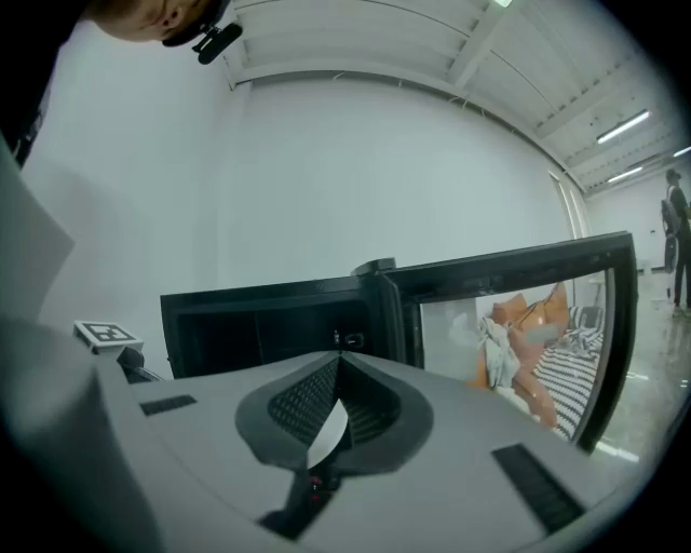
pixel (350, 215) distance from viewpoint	72.8 cm.
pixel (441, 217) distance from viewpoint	78.7 cm.
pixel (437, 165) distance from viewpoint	82.5 cm.
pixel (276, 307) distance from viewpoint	20.8 cm.
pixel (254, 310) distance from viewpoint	20.3 cm.
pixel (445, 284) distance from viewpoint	15.0 cm.
